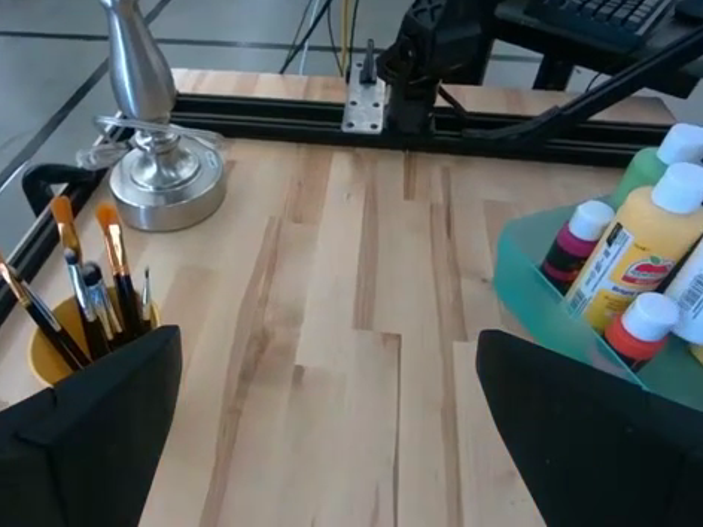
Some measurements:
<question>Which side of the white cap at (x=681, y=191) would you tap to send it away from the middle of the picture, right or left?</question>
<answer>Left</answer>
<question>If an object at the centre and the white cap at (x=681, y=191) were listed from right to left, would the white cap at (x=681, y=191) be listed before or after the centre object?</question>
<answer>Before</answer>
